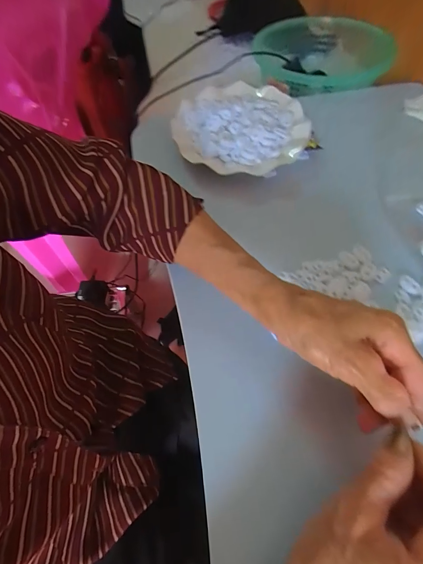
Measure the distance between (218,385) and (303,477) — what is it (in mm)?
107

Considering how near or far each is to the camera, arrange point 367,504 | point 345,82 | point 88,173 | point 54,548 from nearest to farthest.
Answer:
point 367,504 → point 88,173 → point 54,548 → point 345,82

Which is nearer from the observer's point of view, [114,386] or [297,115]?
[114,386]

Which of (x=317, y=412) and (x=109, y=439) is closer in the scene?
(x=317, y=412)

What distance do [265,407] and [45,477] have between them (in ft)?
0.660

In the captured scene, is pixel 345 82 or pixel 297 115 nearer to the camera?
pixel 297 115

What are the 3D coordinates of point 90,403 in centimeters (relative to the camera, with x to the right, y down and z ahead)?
(-12.3, 12.4, 31.0)

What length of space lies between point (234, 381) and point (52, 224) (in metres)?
0.223

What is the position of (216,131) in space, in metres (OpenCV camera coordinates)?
(0.007, -0.198, 0.403)

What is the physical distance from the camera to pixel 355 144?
397 millimetres

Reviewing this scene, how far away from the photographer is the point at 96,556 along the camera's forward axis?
1.014 ft

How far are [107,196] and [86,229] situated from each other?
61 mm

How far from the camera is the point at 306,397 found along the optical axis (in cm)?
27.4

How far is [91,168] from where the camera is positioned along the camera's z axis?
257 mm

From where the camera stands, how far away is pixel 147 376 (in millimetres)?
412

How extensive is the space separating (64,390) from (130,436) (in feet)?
0.556

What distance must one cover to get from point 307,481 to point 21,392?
234 millimetres

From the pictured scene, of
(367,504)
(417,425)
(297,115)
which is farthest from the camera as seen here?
(297,115)

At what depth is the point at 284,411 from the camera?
0.279 meters

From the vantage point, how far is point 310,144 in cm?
40.1

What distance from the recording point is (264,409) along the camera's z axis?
0.943 feet

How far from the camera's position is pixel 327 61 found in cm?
61.5

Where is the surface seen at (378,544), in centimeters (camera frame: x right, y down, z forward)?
(8.6, 13.6, 15.7)
